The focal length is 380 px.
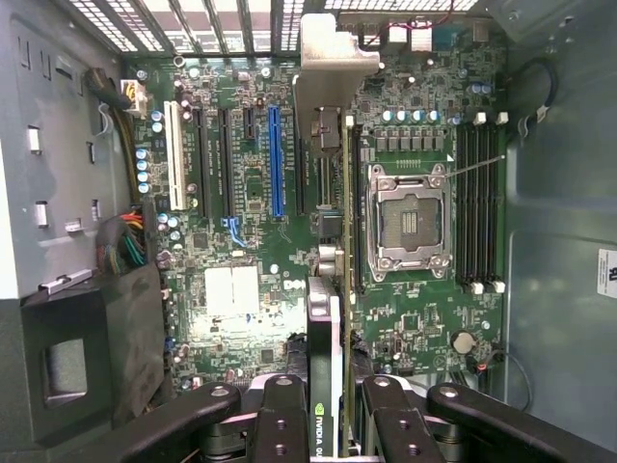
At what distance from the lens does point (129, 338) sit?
9.36 inches

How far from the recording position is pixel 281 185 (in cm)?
32.3

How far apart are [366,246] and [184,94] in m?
0.20

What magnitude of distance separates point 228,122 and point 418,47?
0.16 meters

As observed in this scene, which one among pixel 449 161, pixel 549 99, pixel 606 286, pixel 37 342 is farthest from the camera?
pixel 449 161

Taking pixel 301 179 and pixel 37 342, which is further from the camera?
pixel 301 179

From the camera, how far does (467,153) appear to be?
1.096ft

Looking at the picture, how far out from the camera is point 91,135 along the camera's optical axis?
255 millimetres

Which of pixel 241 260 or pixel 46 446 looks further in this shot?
pixel 241 260

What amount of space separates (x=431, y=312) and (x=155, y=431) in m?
0.31

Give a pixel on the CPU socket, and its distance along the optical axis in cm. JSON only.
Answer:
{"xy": [411, 217], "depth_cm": 33.5}

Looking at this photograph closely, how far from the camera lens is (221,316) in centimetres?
33.0

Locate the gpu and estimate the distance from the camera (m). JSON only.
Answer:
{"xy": [326, 328], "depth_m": 0.131}

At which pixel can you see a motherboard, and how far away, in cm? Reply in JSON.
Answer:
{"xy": [240, 241], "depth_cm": 32.5}

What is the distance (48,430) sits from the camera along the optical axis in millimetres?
187

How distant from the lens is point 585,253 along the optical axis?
25.8 centimetres

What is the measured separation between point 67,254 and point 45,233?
2.3 centimetres

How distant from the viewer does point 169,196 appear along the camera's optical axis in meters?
0.31

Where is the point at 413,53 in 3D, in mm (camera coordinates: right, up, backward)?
(85, 147, -304)

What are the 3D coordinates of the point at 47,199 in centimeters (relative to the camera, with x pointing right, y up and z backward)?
(-14.0, 2.0, -20.3)
